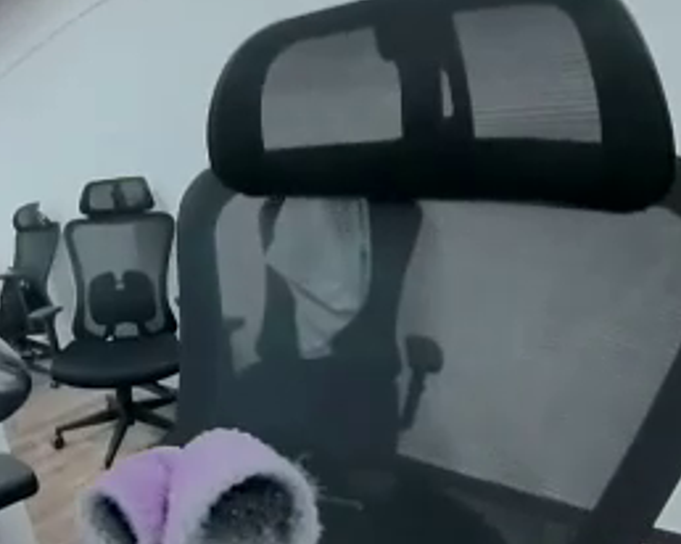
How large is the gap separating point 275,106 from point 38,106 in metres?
2.51

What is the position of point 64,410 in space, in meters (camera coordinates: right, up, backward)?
(-1.349, -0.677, -1.591)

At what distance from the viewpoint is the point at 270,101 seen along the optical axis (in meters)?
0.37

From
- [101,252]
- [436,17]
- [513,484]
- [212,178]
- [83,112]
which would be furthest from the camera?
[83,112]

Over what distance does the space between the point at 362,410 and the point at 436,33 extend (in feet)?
1.04

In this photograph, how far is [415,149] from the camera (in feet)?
1.14

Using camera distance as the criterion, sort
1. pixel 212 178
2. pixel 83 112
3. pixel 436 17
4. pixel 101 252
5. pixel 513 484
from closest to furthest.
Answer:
pixel 513 484
pixel 436 17
pixel 212 178
pixel 101 252
pixel 83 112

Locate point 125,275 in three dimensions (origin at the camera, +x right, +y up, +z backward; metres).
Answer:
(-0.934, 0.010, -1.612)

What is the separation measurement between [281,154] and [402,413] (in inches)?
9.88

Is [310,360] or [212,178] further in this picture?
[212,178]

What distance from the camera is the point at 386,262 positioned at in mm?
362

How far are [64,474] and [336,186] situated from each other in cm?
150.1

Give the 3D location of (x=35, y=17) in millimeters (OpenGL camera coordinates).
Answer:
(-1697, 1738, -1896)

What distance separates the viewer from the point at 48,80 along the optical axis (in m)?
1.90

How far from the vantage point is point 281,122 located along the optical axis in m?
0.37

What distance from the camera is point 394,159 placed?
1.165 feet

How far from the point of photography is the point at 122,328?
1.63m

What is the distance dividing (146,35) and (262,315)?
6.075 feet

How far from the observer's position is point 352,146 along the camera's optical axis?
0.36m

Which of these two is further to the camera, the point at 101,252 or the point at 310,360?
the point at 101,252

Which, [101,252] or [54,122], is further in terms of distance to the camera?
[54,122]

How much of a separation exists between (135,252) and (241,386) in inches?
59.10

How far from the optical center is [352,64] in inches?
14.02
